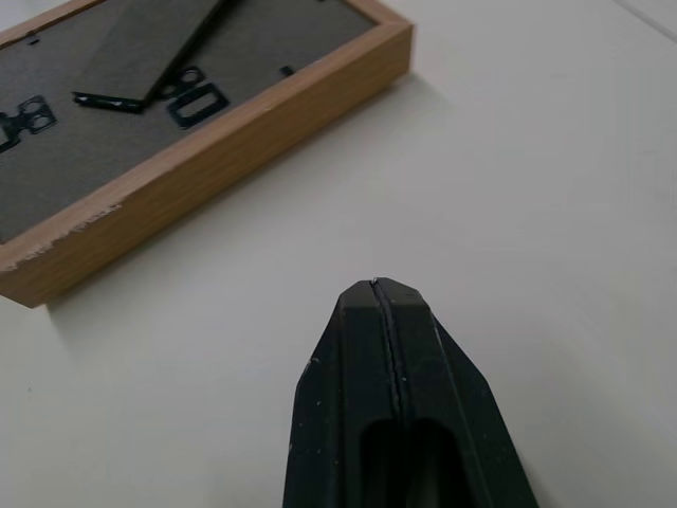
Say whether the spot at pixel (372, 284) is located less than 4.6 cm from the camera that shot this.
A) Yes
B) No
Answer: B
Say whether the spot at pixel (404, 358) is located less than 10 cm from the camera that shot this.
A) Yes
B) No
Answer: A
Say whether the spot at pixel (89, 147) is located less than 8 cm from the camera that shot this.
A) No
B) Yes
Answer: A
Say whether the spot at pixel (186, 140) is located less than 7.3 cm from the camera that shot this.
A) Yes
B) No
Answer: B
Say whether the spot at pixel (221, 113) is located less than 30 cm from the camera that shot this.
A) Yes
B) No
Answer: A
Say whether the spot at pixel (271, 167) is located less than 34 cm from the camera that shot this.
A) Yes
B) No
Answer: A
